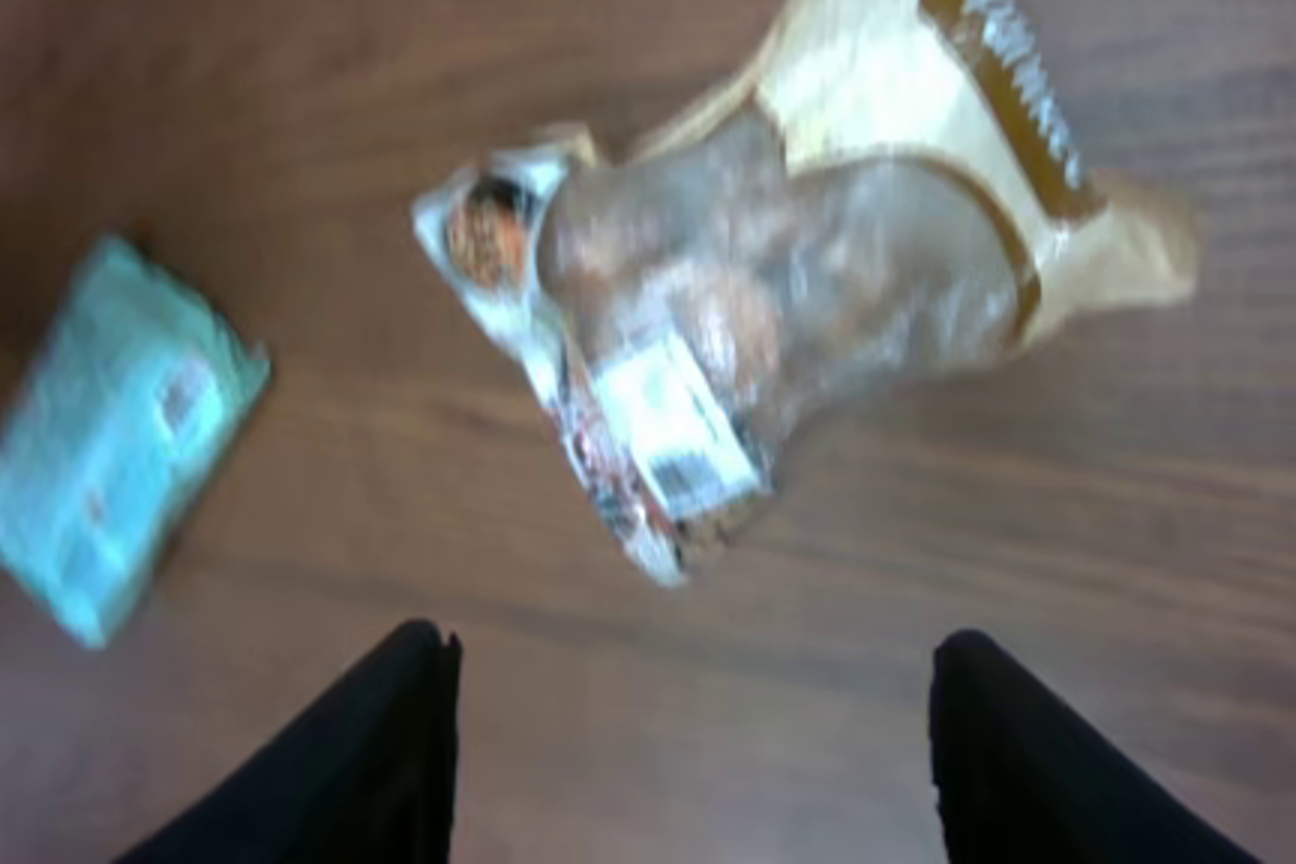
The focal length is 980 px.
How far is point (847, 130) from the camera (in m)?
0.243
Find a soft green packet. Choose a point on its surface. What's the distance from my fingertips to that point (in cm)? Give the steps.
Where the fingertips would meet: pixel (718, 677), depth ≈ 9.5 cm
Soft green packet: pixel (145, 382), depth ≈ 34.7 cm
Ahead = object depth − fingertip depth = 34.7 − 9.5 = 25.2 cm
Right of the fingertips ≈ -20.6 cm
Down from the fingertips ≈ -1.2 cm
Total distance = √(ahead² + right² + down²) = √(25.2² + (-20.6)² + (-1.2)²) = 32.6 cm
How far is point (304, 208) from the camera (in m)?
0.352
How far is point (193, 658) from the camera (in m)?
0.375
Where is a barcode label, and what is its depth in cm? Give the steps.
Position in the image: (664, 415)
Opposite edges: (628, 351), (715, 505)
Size in the image = √((715 − 628)² + (505 − 351)²) = 177 px
Actual size ≈ 5.1 cm
Distance from the camera = focal length × actual size ÷ size in the image = 980 × 5.1 ÷ 177 = 28.2 cm
